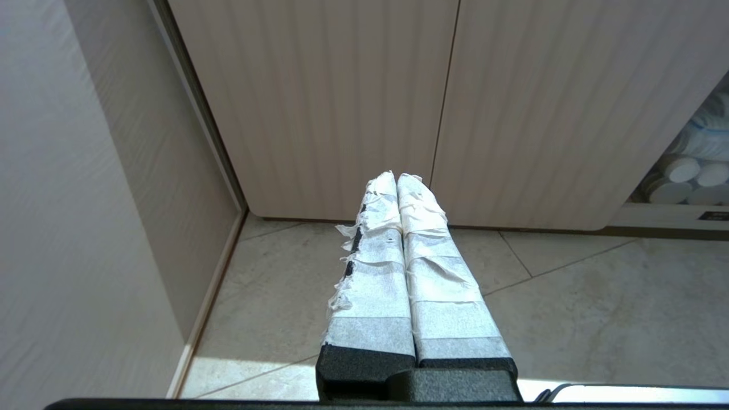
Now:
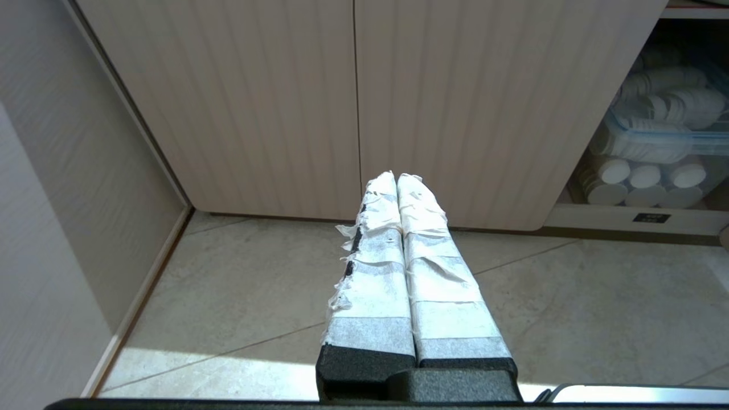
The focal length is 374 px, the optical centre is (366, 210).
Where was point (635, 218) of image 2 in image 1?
[701, 217]
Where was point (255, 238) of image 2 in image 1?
[312, 243]
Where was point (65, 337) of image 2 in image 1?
[149, 348]
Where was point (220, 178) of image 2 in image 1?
[283, 182]
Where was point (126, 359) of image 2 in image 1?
[199, 368]
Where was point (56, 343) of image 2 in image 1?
[142, 354]
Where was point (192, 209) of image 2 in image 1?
[246, 214]
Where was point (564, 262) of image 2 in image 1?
[626, 261]
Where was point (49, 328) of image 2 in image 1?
[137, 339]
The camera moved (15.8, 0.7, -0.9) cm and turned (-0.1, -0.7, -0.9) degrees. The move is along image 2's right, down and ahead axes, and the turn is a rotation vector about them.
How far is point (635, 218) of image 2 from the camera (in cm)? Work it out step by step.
In image 1: (701, 217)
Lens distortion: small
With the camera's turn undone = (701, 217) rotated by (0.1, 0.7, 0.9) degrees = (709, 222)
Shift in x = 709 - 635 = 74 px
Pixels from centre = 709 - 366 = 343 px
Depth = (focal length · move right - pixels from centre · move ahead) / shift = (374 · 15.8 - 343 · (-0.9)) / 74 = (5909.2 - (-308.7)) / 74 = 6217.9 / 74 = 84.0 cm
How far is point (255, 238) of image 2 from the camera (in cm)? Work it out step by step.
In image 1: (312, 243)
Lens distortion: small
With the camera's turn undone = (312, 243) rotated by (0.1, 0.7, 0.9) degrees = (316, 241)
Shift in x = 316 - 255 = 61 px
Pixels from centre = 316 - 366 = -50 px
Depth = (focal length · move right - pixels from centre · move ahead) / shift = (374 · 15.8 - (-50) · (-0.9)) / 61 = (5909.2 - 45) / 61 = 5864.2 / 61 = 96.1 cm
